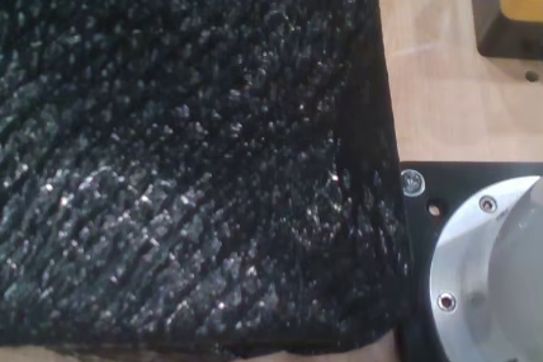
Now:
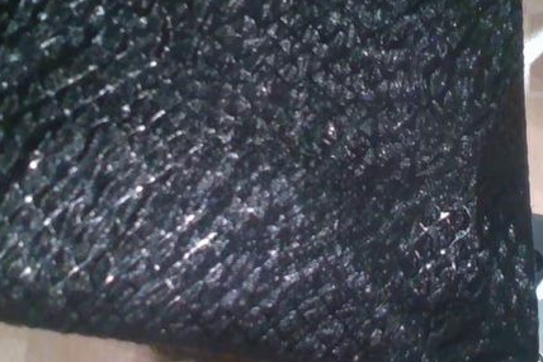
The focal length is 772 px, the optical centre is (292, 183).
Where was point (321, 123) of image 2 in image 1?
[172, 107]
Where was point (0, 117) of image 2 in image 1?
out of view
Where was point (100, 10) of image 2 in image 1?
out of view
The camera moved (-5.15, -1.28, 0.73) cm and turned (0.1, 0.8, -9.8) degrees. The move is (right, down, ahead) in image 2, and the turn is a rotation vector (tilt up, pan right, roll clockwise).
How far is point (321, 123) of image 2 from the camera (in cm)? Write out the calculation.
In image 1: (172, 107)
Lens distortion: small
Corrected for the turn = (172, 107) rotated by (-0.1, -0.8, 9.8) degrees = (176, 88)
Shift in x = 176 - 321 = -145 px
Pixels from centre = 176 - 292 = -116 px
Depth = (focal length · move right - pixels from centre · move ahead) / shift = (772 · (-5.15) - (-116) · 0.73) / (-145) = (-3975.8 - (-84.68)) / (-145) = -3891.12 / (-145) = 26.8 cm
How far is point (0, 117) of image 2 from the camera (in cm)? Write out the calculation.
In image 1: out of view, so can't triangulate
Estimated depth ≈ 24.5 cm
